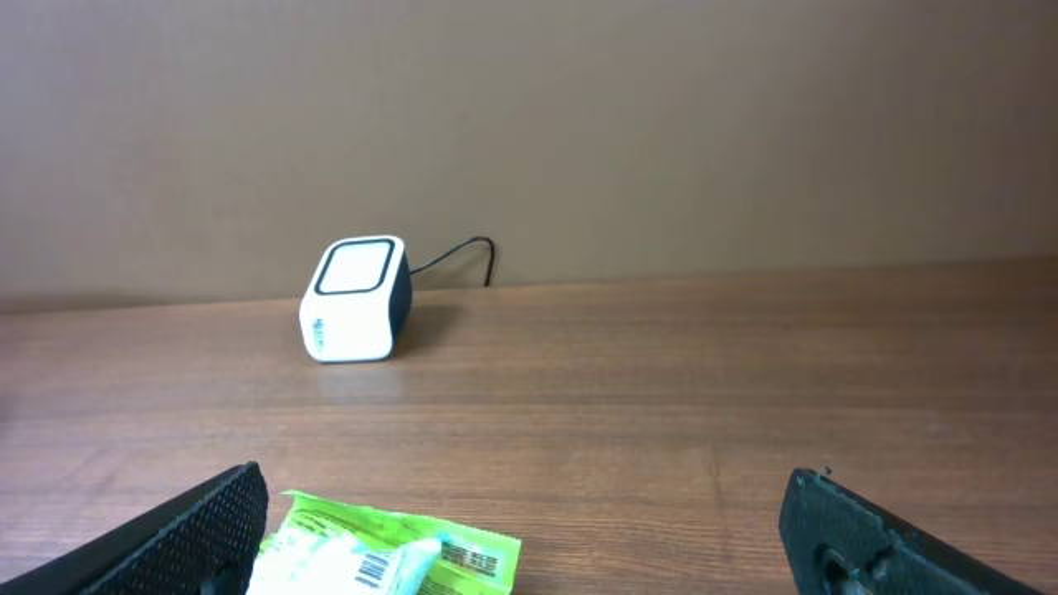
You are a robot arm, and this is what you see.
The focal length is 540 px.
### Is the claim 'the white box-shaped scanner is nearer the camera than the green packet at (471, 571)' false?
yes

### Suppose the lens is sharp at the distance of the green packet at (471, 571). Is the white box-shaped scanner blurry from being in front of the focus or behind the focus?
behind the focus

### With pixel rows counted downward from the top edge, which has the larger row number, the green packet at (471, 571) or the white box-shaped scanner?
the green packet

